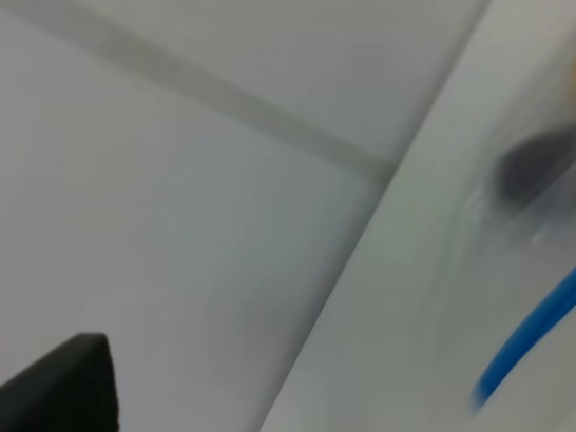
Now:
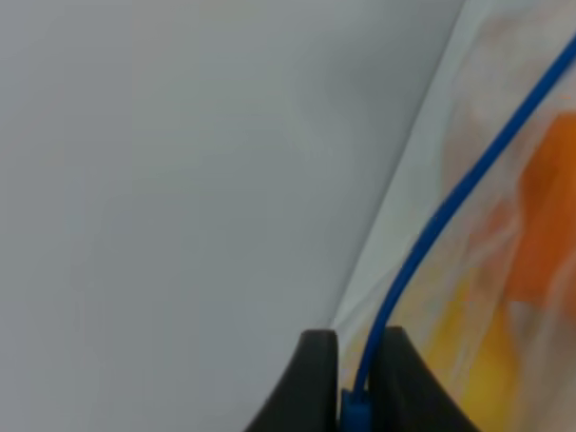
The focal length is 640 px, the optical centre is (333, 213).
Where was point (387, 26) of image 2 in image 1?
out of view
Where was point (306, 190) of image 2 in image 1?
out of view
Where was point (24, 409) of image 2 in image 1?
[282, 49]
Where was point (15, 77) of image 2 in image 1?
out of view
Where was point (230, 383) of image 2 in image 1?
[411, 50]
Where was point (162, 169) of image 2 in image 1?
out of view
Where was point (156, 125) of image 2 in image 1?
out of view
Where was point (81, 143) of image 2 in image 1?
out of view
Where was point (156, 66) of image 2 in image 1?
out of view
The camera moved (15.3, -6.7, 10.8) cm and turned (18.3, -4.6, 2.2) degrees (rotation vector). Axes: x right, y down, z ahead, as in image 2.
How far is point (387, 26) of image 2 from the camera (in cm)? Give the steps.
Same point in image 1: out of view, so can't triangulate
Estimated depth ≈ 44.6 cm
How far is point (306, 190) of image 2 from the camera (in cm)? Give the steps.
Same point in image 1: out of view, so can't triangulate
Estimated depth ≈ 41.2 cm
